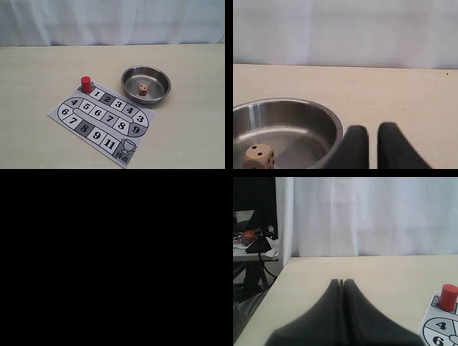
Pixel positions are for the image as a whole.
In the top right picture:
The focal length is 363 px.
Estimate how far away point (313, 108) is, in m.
0.502
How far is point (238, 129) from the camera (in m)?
0.496
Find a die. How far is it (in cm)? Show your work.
Position in the image: (259, 162)
Edge pixels: (244, 161), (274, 161)
Size in pixels = 274 - 244 = 30 px
True size: about 3.5 cm
Depth = focal length * true size / size in pixels = 363 * 3.5 / 30 = 42.4 cm
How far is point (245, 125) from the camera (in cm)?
50.2
